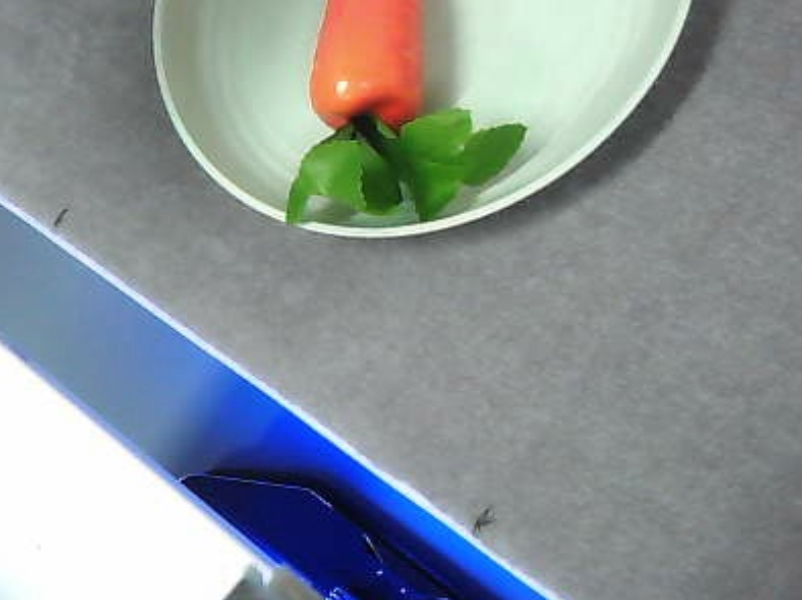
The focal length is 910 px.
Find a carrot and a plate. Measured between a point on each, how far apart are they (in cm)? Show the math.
Carrot: at (367, 72), depth ≈ 31.5 cm
Plate: at (552, 31), depth ≈ 33.9 cm
Offset across the image ≈ 7.4 cm
Depth offset = 33.9 - 31.5 = 2.4 cm
Total distance = √(offset across the image² + depth offset²) = √(7.4² + 2.4²) = 7.8 cm
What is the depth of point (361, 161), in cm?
31.3
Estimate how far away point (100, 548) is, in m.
0.362
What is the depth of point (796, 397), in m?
0.295
